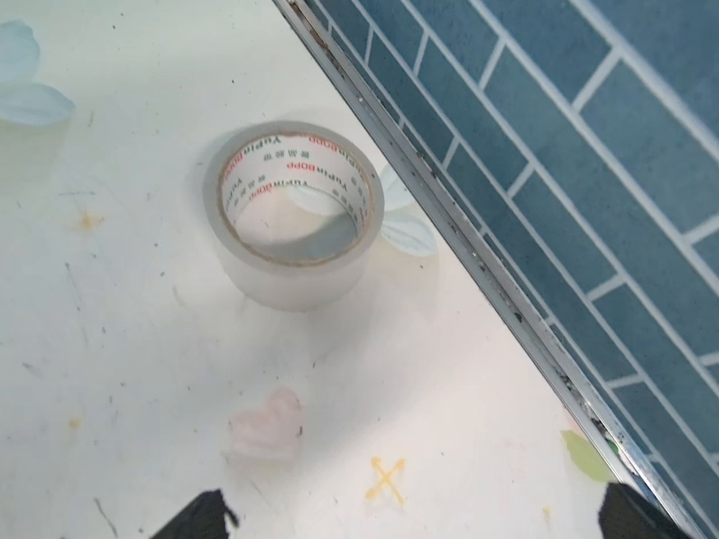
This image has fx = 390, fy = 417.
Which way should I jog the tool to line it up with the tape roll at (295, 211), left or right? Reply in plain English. To grasp the tape roll at (295, 211), the jaws have to slide left.
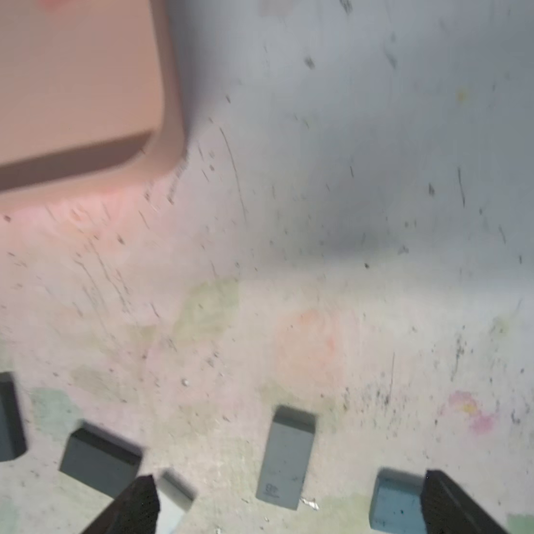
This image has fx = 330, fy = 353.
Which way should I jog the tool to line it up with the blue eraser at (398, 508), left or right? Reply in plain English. To grasp the blue eraser at (398, 508), the jaws have to slide right.
